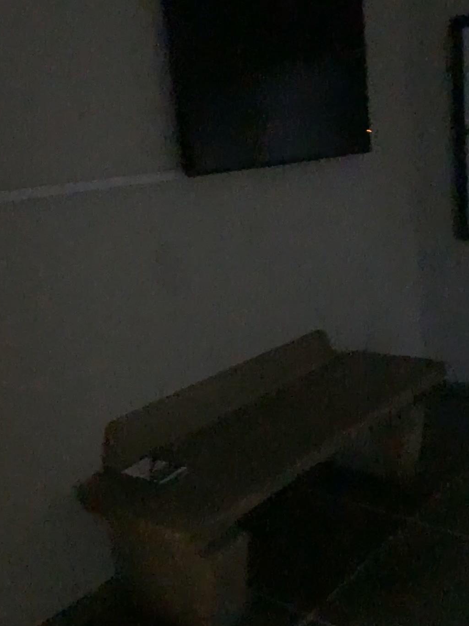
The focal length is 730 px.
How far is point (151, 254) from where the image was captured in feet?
8.51

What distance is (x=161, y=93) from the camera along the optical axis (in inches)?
101

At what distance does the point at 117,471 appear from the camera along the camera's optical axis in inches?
95.2

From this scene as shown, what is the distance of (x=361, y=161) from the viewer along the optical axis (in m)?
3.64

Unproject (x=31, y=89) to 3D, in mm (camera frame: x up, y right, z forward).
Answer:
(673, -613, 2160)

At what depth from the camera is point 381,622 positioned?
2286mm

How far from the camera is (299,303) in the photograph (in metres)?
3.30

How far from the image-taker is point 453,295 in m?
4.03

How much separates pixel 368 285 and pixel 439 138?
90 cm

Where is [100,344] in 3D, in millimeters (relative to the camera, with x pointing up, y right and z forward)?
(-104, -452, 2452)

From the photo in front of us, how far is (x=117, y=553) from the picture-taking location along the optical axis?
8.32 feet

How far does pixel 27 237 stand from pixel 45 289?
172 millimetres

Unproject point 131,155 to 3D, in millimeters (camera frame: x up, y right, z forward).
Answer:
(543, -356, 2480)

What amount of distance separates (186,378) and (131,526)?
0.59m

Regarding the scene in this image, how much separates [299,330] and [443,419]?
0.98m

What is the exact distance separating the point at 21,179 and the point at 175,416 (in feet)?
3.39

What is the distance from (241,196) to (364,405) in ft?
3.17

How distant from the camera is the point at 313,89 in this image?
123 inches
